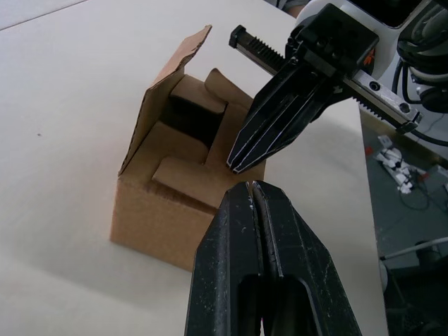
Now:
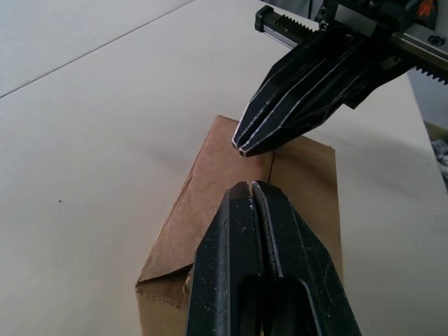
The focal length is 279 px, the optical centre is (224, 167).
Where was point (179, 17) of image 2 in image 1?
out of view
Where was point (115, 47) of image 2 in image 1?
[95, 9]
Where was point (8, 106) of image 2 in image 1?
out of view
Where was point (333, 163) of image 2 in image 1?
hidden
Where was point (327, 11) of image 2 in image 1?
moved
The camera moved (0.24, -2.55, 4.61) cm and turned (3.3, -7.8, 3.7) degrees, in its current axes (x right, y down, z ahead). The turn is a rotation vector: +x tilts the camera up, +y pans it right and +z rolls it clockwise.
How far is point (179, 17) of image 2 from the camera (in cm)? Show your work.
In image 1: out of view, so can't triangulate
Depth by eye ~ 37.4 cm
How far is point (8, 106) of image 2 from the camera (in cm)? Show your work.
In image 1: out of view, so can't triangulate
Depth by eye ~ 20.6 cm
